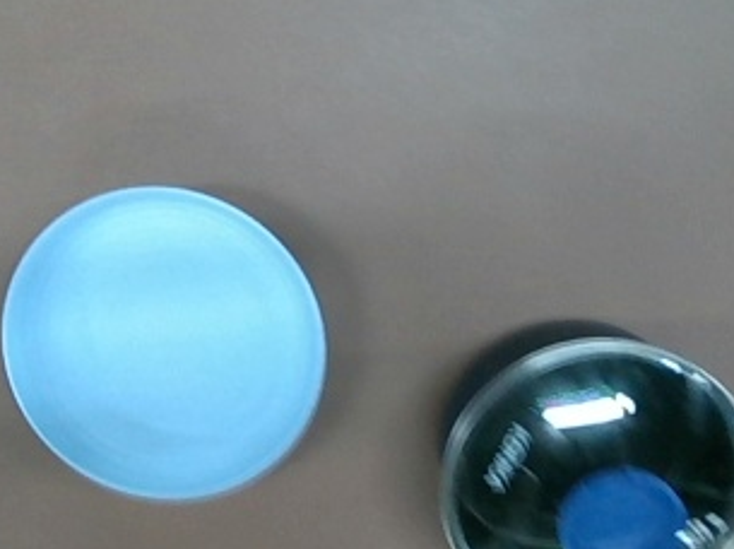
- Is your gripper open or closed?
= Can't tell, it isn't in view
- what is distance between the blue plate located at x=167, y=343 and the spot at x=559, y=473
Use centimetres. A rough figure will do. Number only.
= 25
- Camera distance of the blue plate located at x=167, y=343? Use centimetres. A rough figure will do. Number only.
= 58
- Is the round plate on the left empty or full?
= Empty
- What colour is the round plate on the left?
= The plate is light blue.
